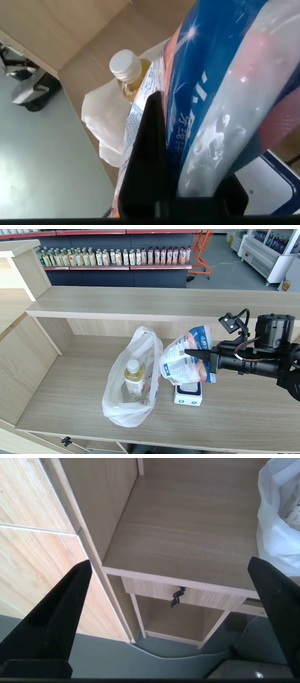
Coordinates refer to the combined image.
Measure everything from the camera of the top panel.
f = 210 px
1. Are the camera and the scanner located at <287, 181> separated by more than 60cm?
Nope
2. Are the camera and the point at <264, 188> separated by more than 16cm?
Yep
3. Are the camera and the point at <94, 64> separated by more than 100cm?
Nope
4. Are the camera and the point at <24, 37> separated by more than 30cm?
Yep
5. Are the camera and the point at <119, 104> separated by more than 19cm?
Yep
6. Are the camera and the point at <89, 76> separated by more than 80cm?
Nope
